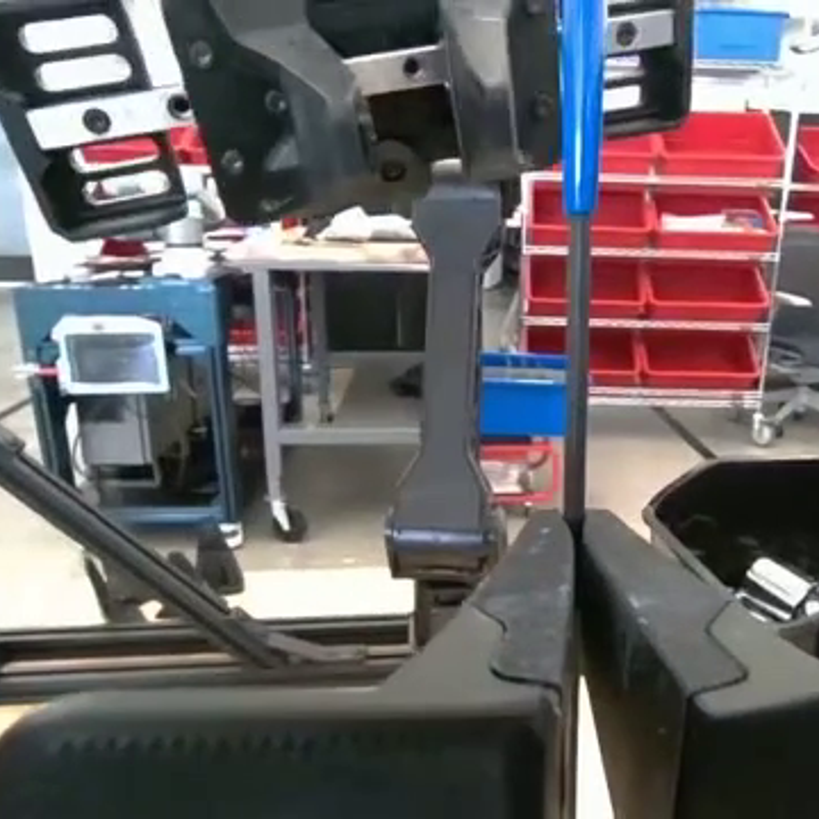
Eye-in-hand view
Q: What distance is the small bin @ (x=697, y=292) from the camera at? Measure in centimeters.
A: 340.0cm
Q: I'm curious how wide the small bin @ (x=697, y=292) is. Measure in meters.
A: 0.263m
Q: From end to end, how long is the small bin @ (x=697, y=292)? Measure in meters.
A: 0.547m
